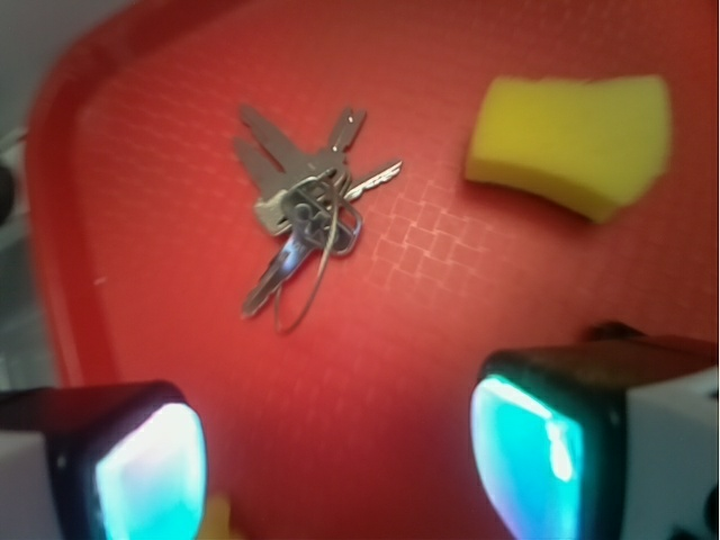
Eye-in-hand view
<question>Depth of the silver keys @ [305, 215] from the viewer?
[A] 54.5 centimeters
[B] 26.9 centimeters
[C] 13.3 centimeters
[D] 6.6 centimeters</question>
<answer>C</answer>
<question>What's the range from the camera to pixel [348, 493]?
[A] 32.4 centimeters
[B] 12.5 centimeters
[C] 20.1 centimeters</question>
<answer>B</answer>
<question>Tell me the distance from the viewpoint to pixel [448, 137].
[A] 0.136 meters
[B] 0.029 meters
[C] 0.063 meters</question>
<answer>A</answer>
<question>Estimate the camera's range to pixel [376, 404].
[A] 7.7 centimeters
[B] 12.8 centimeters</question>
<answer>B</answer>
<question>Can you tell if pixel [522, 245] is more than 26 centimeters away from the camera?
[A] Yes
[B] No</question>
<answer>B</answer>
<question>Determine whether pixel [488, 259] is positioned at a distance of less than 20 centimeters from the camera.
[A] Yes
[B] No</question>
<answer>A</answer>
